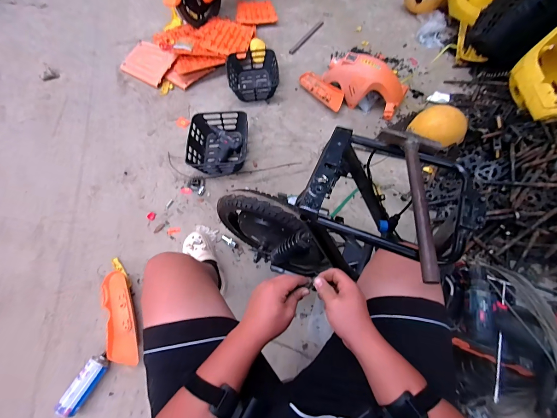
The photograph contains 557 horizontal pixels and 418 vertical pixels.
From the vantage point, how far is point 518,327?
63.1cm

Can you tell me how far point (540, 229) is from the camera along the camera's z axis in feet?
3.449

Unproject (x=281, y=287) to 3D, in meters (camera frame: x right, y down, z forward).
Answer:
(0.006, 0.128, 0.438)

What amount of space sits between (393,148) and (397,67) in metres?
1.496

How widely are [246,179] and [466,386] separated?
1.146 m

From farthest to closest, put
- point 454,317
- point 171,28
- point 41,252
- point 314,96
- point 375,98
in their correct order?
point 171,28
point 314,96
point 375,98
point 41,252
point 454,317

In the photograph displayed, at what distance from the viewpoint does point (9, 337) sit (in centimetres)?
101.0

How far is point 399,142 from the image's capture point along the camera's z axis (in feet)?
1.631

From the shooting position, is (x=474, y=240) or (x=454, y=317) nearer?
(x=454, y=317)

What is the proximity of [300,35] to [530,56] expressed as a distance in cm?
133.4

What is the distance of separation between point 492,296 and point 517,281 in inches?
4.46

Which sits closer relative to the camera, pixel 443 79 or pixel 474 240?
pixel 474 240

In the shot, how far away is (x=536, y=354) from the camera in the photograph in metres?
0.613

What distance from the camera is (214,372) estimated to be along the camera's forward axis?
0.382 meters

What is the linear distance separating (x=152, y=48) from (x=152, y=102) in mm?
456

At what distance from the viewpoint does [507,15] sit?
1.335 m

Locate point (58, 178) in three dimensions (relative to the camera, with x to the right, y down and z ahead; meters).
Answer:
(-1.150, -0.157, 1.392)

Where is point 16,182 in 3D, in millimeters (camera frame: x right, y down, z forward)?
(-1356, -135, 1382)

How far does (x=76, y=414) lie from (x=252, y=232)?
82.2cm

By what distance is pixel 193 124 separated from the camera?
135.3 cm

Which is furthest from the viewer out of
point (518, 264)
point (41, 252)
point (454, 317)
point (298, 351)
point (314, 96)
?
point (314, 96)

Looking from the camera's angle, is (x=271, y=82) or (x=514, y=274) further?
(x=271, y=82)

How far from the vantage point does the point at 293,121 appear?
4.831ft
